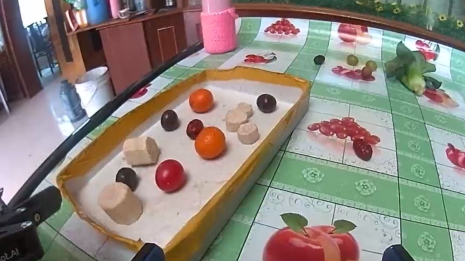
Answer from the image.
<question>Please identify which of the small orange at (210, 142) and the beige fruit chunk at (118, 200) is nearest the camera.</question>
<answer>Between the small orange at (210, 142) and the beige fruit chunk at (118, 200), the lens is nearest to the beige fruit chunk.</answer>
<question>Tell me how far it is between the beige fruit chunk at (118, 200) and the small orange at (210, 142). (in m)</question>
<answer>The real-world distance between the beige fruit chunk at (118, 200) and the small orange at (210, 142) is approximately 0.114 meters.</answer>
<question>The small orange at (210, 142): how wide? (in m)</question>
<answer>To fit around the small orange at (210, 142), the fingers should spread 0.035 meters.</answer>
